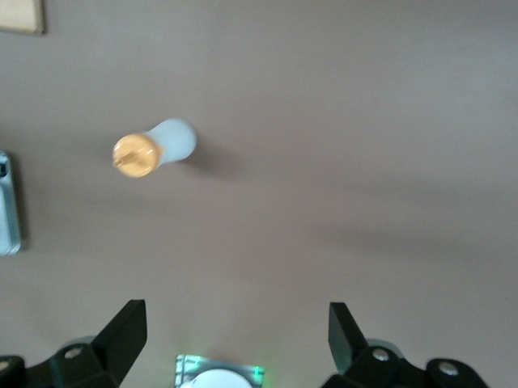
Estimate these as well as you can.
To reach the sauce at (154, 149), the hand has to go left.
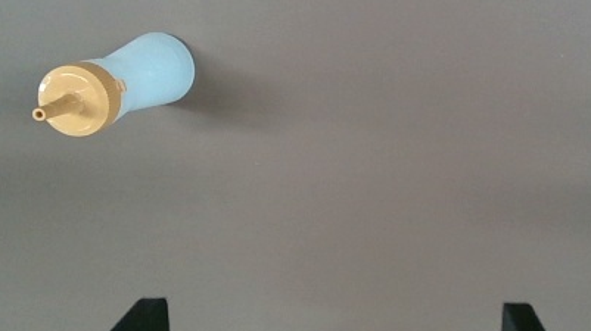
To reach the sauce bottle at (126, 84), the hand has to go left.
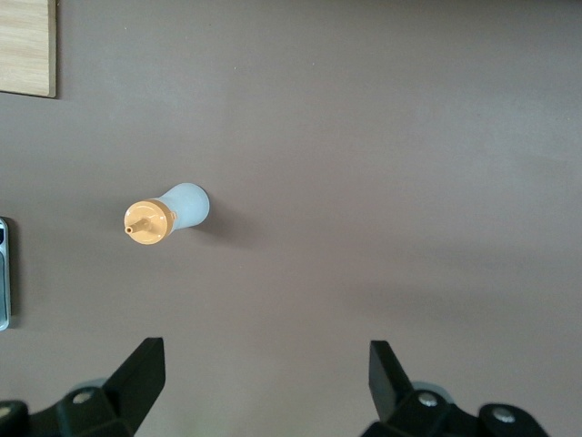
To reach the sauce at (168, 215), the hand has to go left.
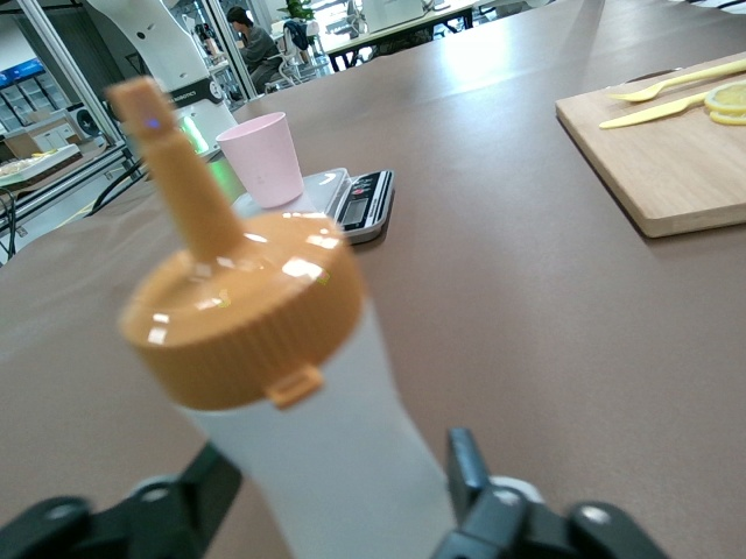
To reach the cup at (262, 157), the hand has to go left.
